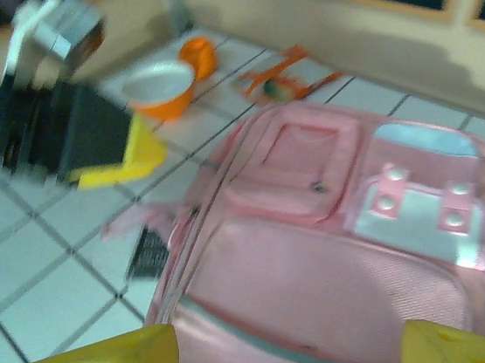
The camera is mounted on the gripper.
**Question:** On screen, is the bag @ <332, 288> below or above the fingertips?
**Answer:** above

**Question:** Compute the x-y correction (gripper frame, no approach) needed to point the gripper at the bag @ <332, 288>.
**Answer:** 0.038 metres right / 0.099 metres down

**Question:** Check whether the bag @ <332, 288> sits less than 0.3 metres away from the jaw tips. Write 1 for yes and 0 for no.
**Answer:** 1

